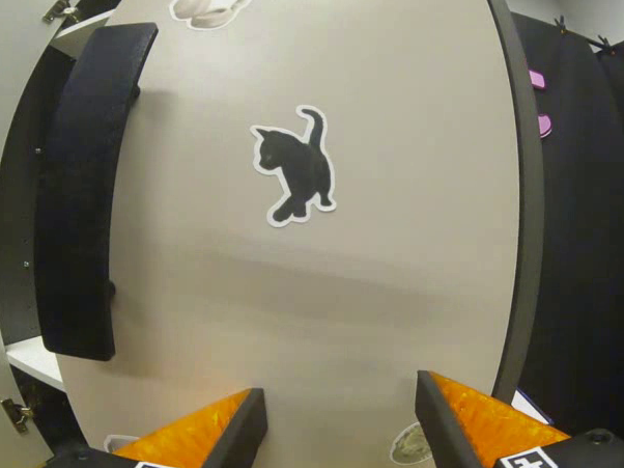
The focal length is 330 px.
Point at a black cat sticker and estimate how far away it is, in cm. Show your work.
Location: (294, 166)
Edges: (259, 172), (330, 159)
Size in the image = sqrt((330 - 259)**2 + (172 - 159)**2) = 72 px
Physical size ~ 3.2 cm
Depth = focal length * physical size / size in the image = 330 * 3.2 / 72 = 14.7 cm
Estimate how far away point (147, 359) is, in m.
0.128
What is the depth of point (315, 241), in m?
0.143
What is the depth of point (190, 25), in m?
0.122
